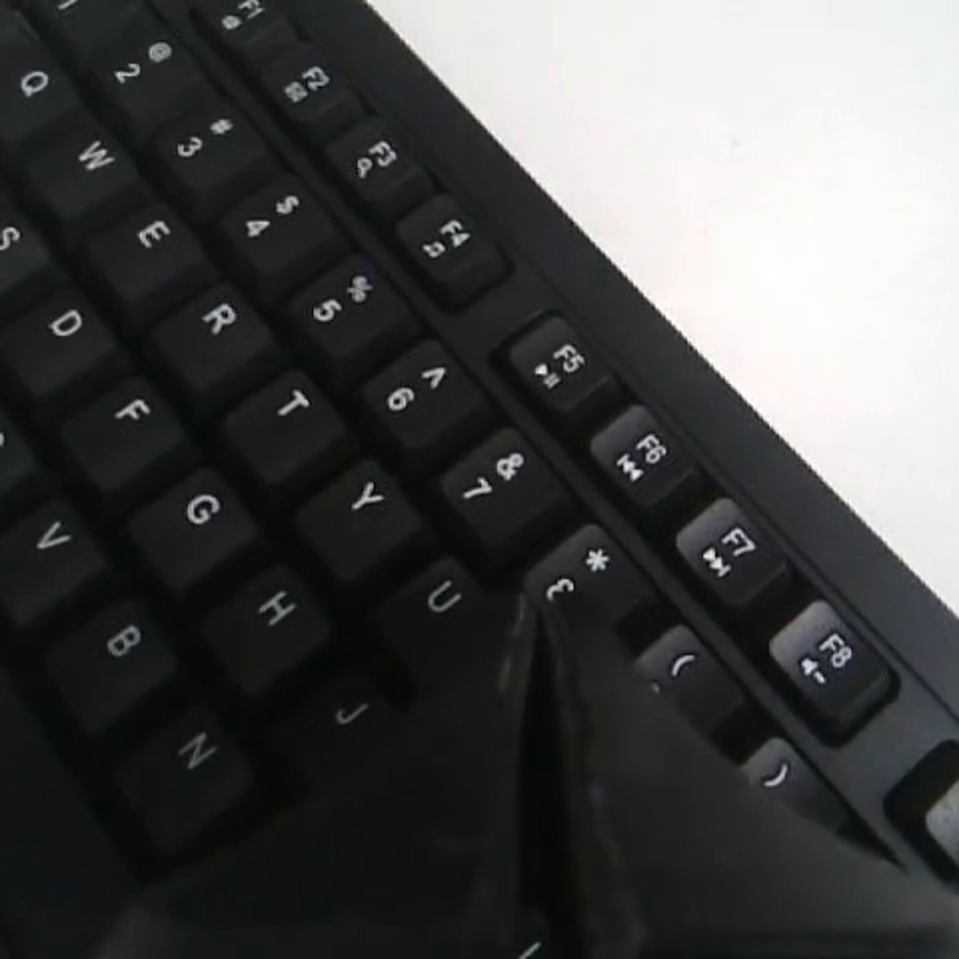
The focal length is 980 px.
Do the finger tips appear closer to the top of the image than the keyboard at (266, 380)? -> no
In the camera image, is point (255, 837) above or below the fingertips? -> below
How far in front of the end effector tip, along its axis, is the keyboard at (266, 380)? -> about 1.7 inches
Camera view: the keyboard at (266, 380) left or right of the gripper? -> left
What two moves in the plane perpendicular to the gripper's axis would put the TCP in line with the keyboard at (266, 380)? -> 1.6 inches left; 1.2 inches up
